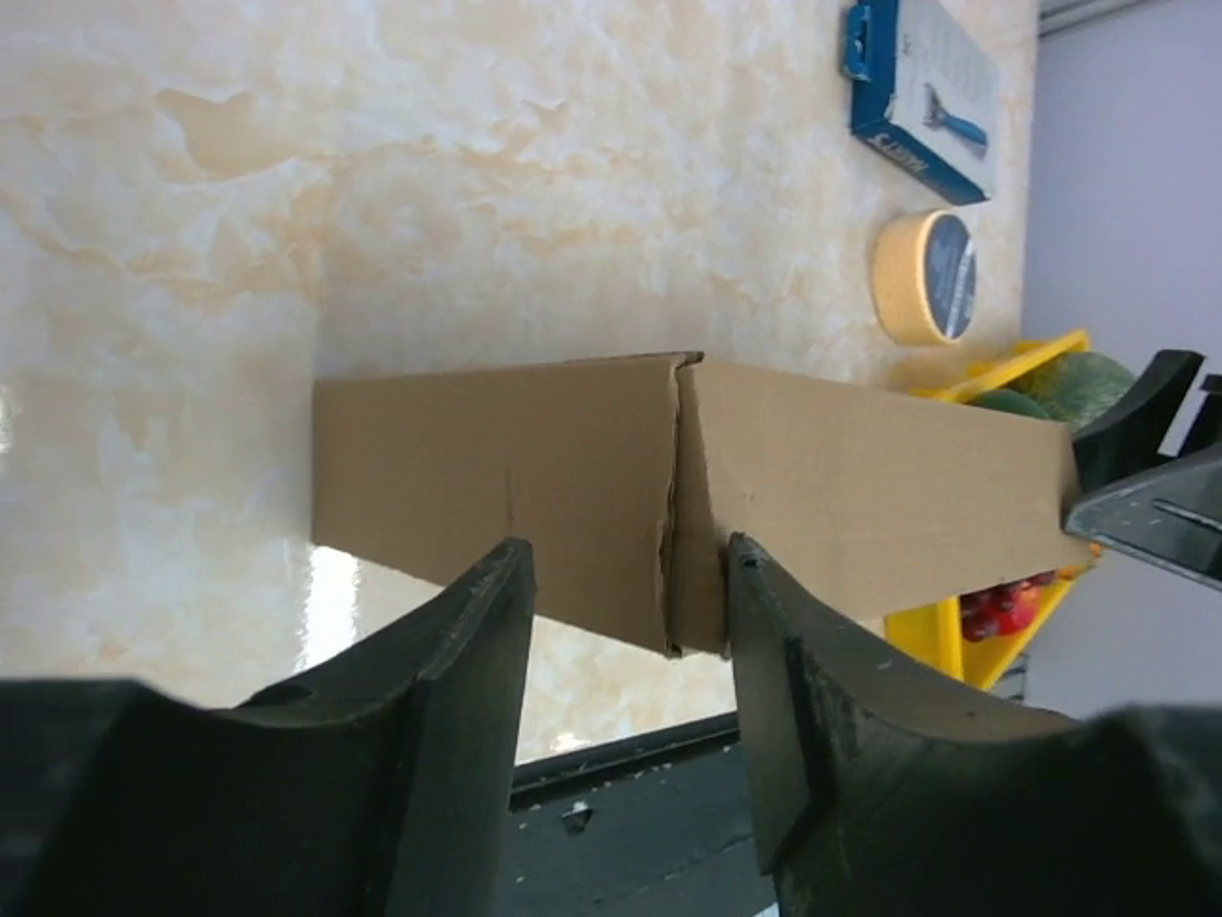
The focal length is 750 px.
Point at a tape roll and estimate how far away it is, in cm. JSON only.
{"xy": [923, 276], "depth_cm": 53.9}
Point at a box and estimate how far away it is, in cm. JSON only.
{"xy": [898, 501], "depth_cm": 20.4}
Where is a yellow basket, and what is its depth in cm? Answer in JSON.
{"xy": [923, 631], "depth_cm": 56.9}
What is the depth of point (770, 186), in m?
0.470
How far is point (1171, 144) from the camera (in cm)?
76.2
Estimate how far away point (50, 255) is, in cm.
22.0
